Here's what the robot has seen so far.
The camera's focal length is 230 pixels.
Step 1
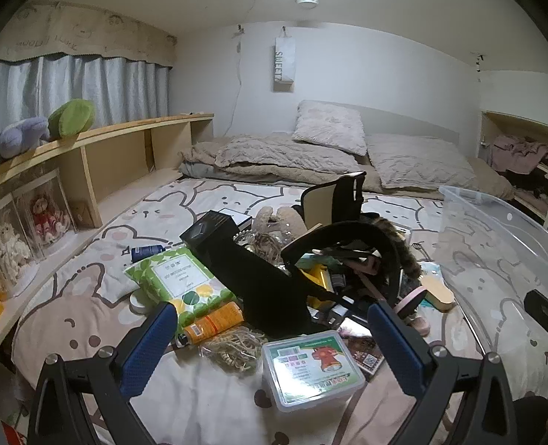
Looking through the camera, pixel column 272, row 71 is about 1161 millimetres away.
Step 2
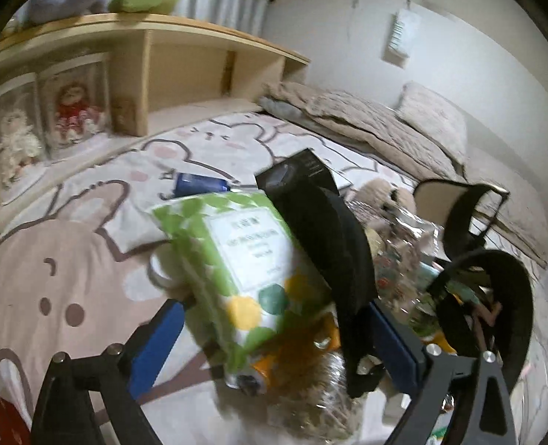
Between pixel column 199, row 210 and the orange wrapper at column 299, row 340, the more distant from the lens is pixel column 199, row 210.
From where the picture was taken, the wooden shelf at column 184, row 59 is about 631 millimetres away.
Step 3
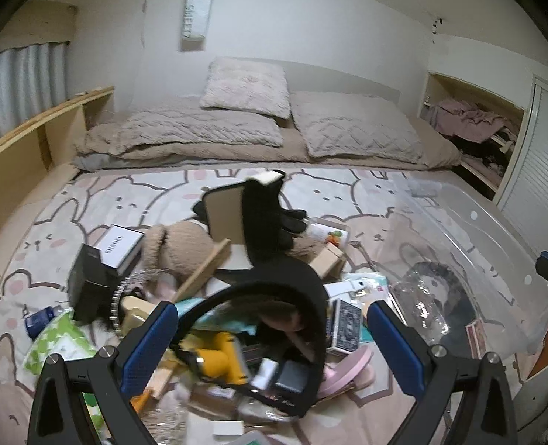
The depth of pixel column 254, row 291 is 241 millimetres.
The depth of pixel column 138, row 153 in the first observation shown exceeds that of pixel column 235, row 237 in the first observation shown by 539 millimetres.
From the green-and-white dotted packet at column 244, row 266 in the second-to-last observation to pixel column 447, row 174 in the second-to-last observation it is 893 millimetres.
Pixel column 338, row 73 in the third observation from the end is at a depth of 1121 millimetres.
